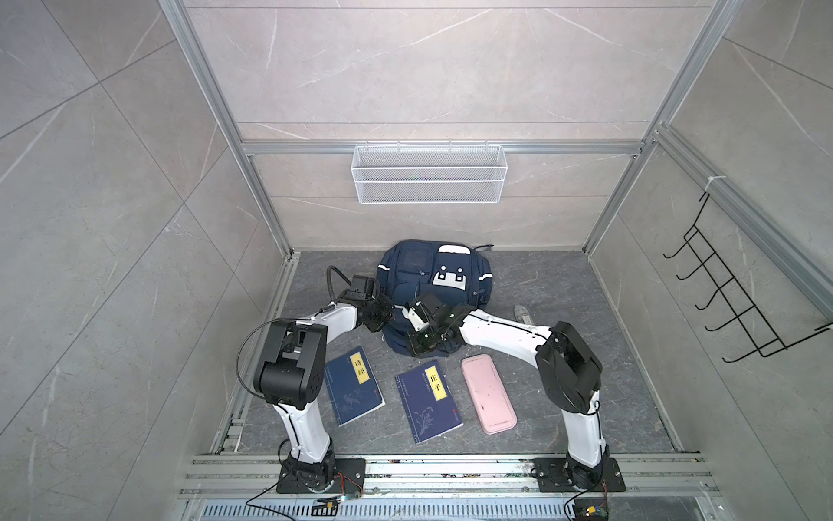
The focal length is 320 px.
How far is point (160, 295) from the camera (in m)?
0.675
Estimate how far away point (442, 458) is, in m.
0.784
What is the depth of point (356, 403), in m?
0.851
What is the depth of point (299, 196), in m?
1.089
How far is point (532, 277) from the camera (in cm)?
115.7
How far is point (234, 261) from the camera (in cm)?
93.1
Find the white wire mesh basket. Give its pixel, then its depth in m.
(431, 178), 0.901 m
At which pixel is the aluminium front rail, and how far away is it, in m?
(362, 484), 0.738 m
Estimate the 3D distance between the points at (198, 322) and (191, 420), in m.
0.237
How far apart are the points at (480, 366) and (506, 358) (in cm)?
9.6
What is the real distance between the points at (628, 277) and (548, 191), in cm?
40.1
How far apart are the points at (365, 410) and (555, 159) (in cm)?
92.9
